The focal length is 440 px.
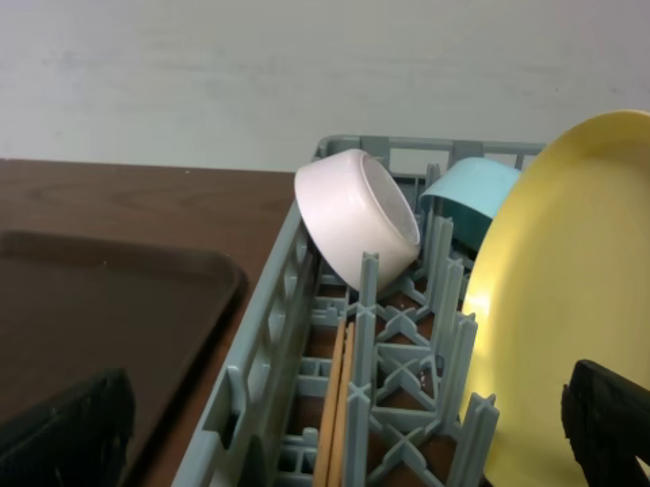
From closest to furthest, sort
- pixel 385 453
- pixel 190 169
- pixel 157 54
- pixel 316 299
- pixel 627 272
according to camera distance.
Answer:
pixel 627 272 < pixel 385 453 < pixel 316 299 < pixel 157 54 < pixel 190 169

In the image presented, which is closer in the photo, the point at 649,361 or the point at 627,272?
the point at 649,361

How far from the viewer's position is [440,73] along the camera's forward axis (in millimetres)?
537

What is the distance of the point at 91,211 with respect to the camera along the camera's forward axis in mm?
530

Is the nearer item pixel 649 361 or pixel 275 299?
pixel 649 361

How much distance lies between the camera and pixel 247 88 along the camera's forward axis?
57.0 cm

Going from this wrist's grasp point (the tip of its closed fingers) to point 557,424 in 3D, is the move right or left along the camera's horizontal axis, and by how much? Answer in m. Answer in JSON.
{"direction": "right", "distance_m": 0.108}

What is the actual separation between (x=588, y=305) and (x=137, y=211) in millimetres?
481

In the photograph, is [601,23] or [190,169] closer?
[601,23]

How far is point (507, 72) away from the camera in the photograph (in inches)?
20.83

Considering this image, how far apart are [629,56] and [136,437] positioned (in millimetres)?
635

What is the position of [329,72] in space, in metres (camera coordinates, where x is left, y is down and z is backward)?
(-0.006, -0.214, -0.549)

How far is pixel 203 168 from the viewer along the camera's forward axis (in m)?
0.64

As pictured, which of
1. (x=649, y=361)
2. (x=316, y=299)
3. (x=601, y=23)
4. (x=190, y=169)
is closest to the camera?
(x=649, y=361)

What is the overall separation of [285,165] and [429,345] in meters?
0.38

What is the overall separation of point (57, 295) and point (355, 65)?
409mm

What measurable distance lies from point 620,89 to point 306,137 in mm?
400

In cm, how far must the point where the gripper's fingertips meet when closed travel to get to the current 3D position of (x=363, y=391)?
10.0

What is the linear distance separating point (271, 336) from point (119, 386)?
16.0cm

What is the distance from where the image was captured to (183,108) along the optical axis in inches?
23.39

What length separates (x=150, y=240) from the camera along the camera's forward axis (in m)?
0.47

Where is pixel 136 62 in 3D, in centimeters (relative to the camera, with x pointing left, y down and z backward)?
(24.2, -23.3, -57.1)

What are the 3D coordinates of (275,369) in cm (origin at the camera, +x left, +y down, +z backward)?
(2.7, 7.0, -24.6)

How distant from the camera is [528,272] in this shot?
26.6cm

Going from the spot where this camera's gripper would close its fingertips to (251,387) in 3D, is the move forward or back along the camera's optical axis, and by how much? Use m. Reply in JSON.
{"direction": "forward", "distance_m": 0.120}

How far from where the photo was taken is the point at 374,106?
0.56m

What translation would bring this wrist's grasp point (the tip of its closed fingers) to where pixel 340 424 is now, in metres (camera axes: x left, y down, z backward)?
(-0.006, 0.072, -0.165)
